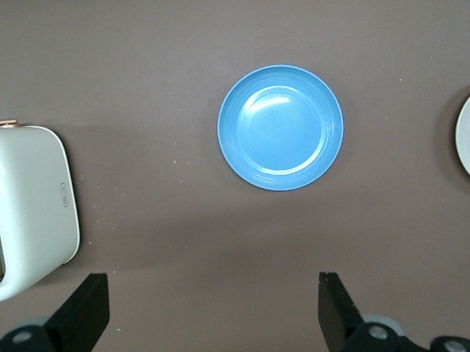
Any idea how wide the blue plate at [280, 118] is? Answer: The blue plate at [280, 118] has a width of 197 millimetres.
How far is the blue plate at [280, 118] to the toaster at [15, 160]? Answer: The blue plate at [280, 118] and the toaster at [15, 160] sit about 384 millimetres from each other.
